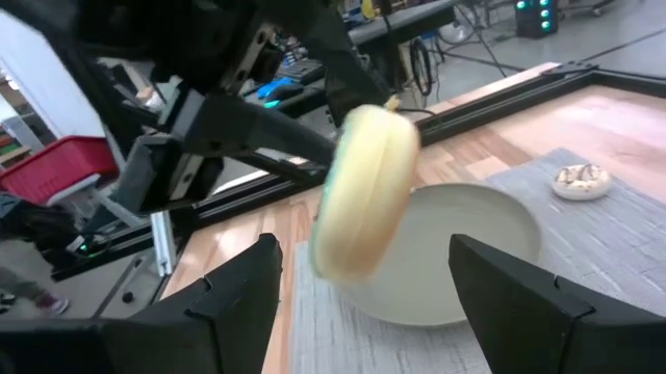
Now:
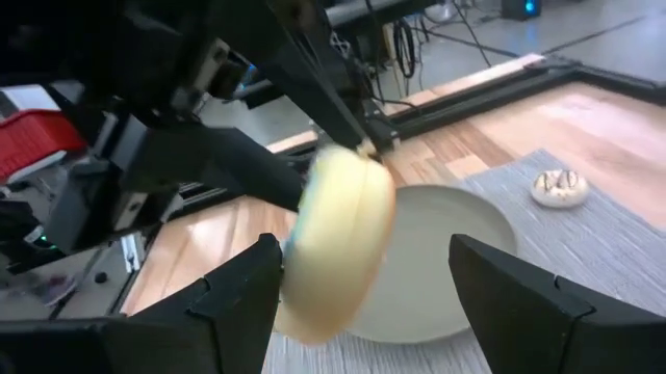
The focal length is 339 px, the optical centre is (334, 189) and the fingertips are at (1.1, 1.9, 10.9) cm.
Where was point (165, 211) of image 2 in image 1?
[210, 191]
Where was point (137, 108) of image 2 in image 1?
[200, 84]
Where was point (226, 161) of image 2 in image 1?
[270, 125]
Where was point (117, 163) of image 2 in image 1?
[176, 134]
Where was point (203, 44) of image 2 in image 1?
[251, 26]
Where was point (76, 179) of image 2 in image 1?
[145, 146]
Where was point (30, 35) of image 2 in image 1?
[123, 13]
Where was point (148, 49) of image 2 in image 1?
[209, 28]
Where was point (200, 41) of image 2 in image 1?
[248, 23]
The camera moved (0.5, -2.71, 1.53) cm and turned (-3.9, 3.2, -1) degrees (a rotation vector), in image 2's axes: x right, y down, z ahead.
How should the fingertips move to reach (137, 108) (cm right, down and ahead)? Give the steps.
Same point in image 1: (200, 84)
Lens distortion: small
With the camera's turn undone = (200, 84) rotated by (3.9, -3.2, 1) degrees = (176, 53)
Parallax in y = 53 - 108 = -55 px
Pixels from centre = 53 - 189 = -136 px
Depth = (focal length * move down - pixels from centre * move ahead) / parallax = (339 * (-2.71) - (-136) * 1.53) / (-55) = (-918.69 - (-208.08)) / (-55) = -710.61 / (-55) = 12.9 cm
Right of the camera = (x - centre x) * depth / focal length = (137 - 334) * 12.9 / 339 = -7.5 cm
Down from the camera = (y - centre y) * depth / focal length = (108 - 189) * 12.9 / 339 = -3.1 cm
Offset = (right, down, depth) - fingertips = (-7.5, -3.1, 12.9) - (1.1, 1.9, 10.9) = (-8.6, -5.0, 2.0) cm
Between the fingers? no
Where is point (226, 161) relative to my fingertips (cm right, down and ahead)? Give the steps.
Same point in image 1: (270, 125)
Lens distortion: small
With the camera's turn undone = (270, 125) rotated by (3.9, -3.2, 1) degrees = (250, 98)
Parallax in y = 98 - 161 = -63 px
Pixels from centre = 98 - 189 = -91 px
Depth = (focal length * move down - pixels from centre * move ahead) / parallax = (339 * (-2.71) - (-91) * 1.53) / (-63) = (-918.69 - (-139.23)) / (-63) = -779.46 / (-63) = 12.4 cm
Right of the camera = (x - centre x) * depth / focal length = (226 - 334) * 12.4 / 339 = -4.0 cm
Down from the camera = (y - centre y) * depth / focal length = (161 - 189) * 12.4 / 339 = -1.0 cm
Offset = (right, down, depth) - fingertips = (-4.0, -1.0, 12.4) - (1.1, 1.9, 10.9) = (-5.1, -2.9, 1.5) cm
Between the fingers? no
